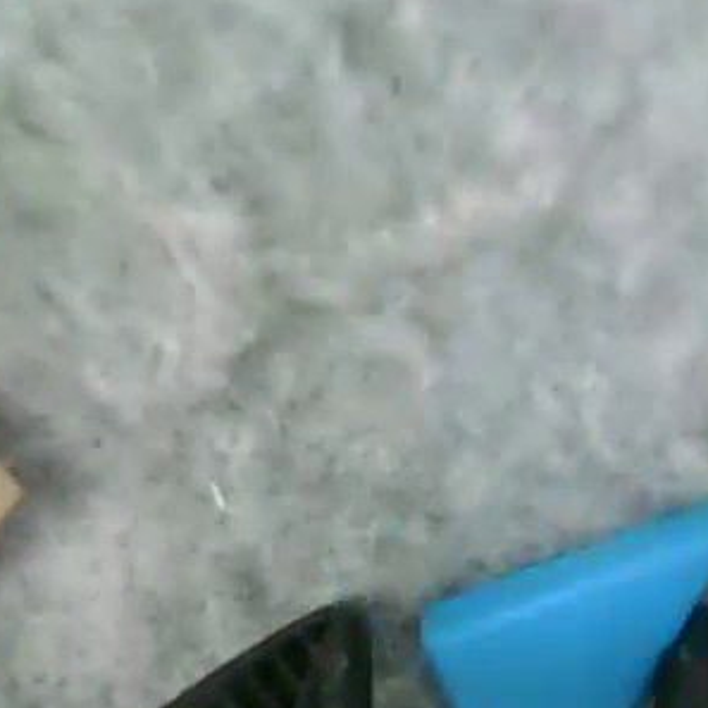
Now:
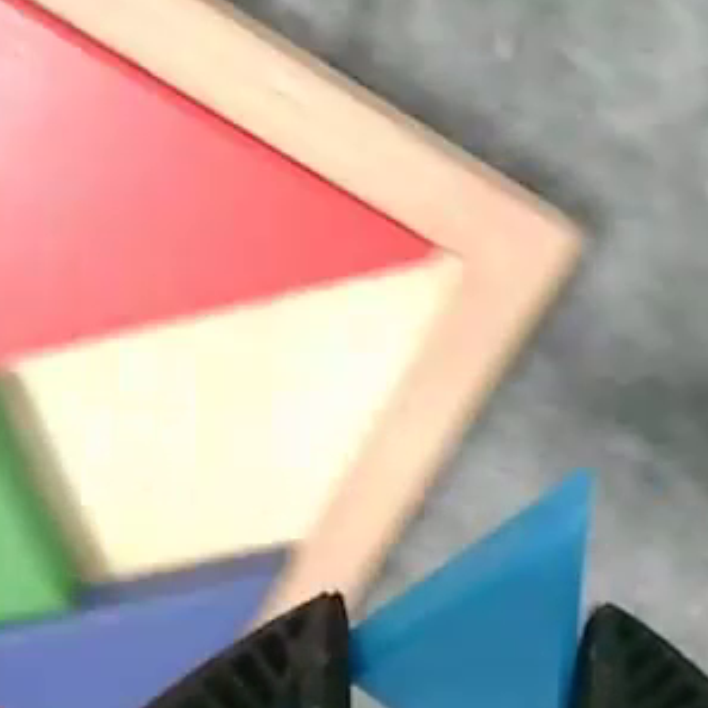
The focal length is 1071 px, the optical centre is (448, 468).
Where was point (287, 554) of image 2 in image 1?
out of view
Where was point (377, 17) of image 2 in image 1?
out of view
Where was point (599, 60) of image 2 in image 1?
[90, 306]
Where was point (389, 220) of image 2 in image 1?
out of view
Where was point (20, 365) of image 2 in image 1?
out of view
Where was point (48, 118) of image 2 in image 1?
out of view
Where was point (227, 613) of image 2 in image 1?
out of view
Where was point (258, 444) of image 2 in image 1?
out of view
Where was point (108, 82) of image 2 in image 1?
out of view
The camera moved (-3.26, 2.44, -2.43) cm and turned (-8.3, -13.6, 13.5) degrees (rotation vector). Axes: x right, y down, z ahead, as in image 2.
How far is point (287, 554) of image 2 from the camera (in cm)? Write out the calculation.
Same point in image 1: out of view, so can't triangulate
Depth by eye ≈ 15.9 cm
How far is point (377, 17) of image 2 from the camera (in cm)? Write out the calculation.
Same point in image 1: out of view, so can't triangulate
Depth by eye ≈ 13.0 cm
